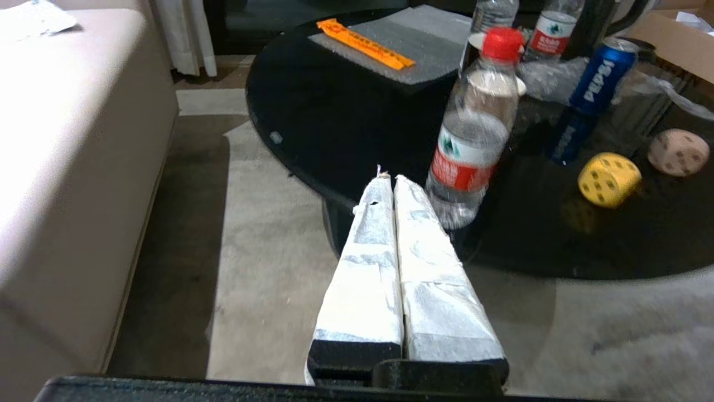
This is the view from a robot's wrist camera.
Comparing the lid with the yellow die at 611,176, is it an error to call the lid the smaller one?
no
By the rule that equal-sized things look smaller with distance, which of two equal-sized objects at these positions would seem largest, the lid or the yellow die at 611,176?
the lid
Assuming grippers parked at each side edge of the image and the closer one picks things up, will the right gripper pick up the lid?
yes
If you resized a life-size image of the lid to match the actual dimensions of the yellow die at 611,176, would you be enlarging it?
yes
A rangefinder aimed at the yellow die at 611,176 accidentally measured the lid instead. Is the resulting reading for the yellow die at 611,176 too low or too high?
too low
